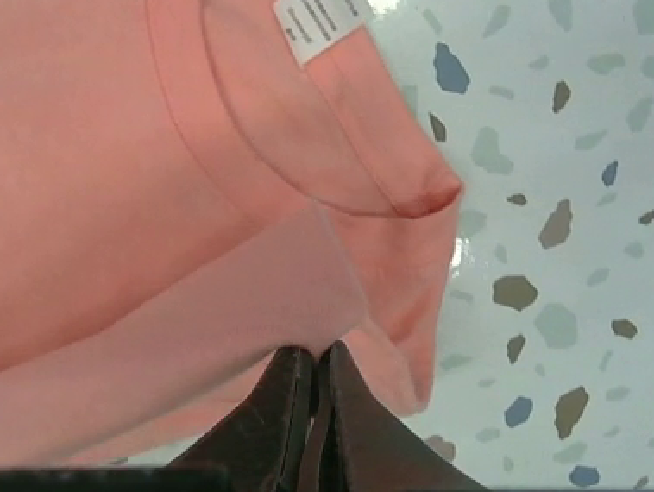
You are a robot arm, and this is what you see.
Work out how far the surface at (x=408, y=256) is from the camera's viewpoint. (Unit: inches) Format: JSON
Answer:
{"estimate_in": 11.1}
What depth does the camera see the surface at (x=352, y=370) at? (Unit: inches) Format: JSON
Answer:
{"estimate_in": 4.8}
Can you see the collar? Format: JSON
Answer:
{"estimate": true}
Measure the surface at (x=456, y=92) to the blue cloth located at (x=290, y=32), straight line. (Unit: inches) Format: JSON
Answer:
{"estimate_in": null}
